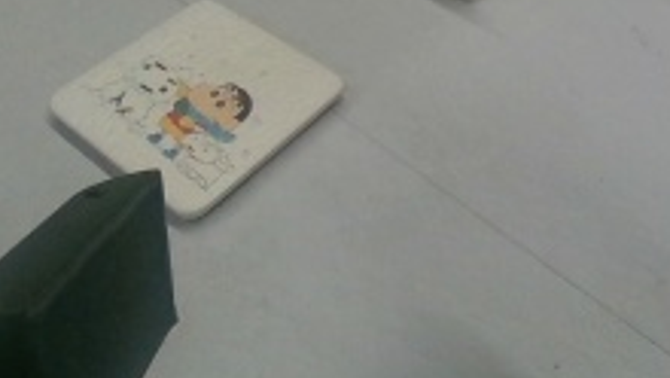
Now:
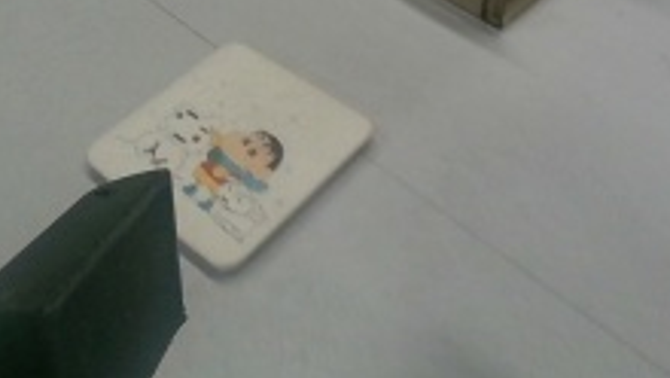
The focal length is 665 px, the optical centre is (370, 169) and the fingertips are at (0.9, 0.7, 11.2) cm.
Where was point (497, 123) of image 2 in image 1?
[469, 86]
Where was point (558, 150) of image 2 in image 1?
[530, 114]
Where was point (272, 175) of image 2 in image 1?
[240, 126]
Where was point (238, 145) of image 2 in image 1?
[206, 96]
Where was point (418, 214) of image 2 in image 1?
[388, 170]
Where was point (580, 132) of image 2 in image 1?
[552, 98]
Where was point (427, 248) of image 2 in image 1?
[396, 202]
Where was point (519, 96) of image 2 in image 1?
[491, 61]
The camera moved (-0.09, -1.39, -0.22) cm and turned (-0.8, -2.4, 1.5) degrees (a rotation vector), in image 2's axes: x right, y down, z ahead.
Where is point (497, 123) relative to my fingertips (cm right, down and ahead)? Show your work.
Match in image 1: (469, 86)
Lens distortion: small
Without the rotation = (469, 86) rotated by (0.8, 2.4, -1.5) degrees = (496, 73)
Parallax in y = 73 - 123 = -50 px
Pixels from centre = 73 - 169 = -96 px
Depth = (focal length × move down - pixels from centre × move ahead) / parallax = (665 × (-1.39) - (-96) × (-0.22)) / (-50) = (-924.35 - 21.12) / (-50) = -945.47 / (-50) = 18.9 cm
Right of the camera = (x - centre x) × depth / focal length = (497 - 370) × 18.9 / 665 = 3.6 cm
Down from the camera = (y - centre y) × depth / focal length = (123 - 169) × 18.9 / 665 = -1.3 cm
From the fingertips = (right, down, depth) - fingertips = (3.6, -1.3, 18.9) - (0.9, 0.7, 11.2) = (2.7, -2.0, 7.7) cm
Between the fingers? no
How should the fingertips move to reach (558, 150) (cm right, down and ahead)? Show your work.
Match in image 1: (530, 114)
Lens distortion: small
Without the rotation = (530, 114) rotated by (0.8, 2.4, -1.5) degrees = (558, 99)
Parallax in y = 99 - 150 = -51 px
Pixels from centre = 99 - 169 = -70 px
Depth = (focal length × move down - pixels from centre × move ahead) / parallax = (665 × (-1.39) - (-70) × (-0.22)) / (-51) = (-924.35 - 15.4) / (-51) = -939.75 / (-51) = 18.4 cm
Right of the camera = (x - centre x) × depth / focal length = (558 - 370) × 18.4 / 665 = 5.2 cm
Down from the camera = (y - centre y) × depth / focal length = (150 - 169) × 18.4 / 665 = -0.5 cm
From the fingertips = (right, down, depth) - fingertips = (5.2, -0.5, 18.4) - (0.9, 0.7, 11.2) = (4.3, -1.2, 7.2) cm
Between the fingers? no
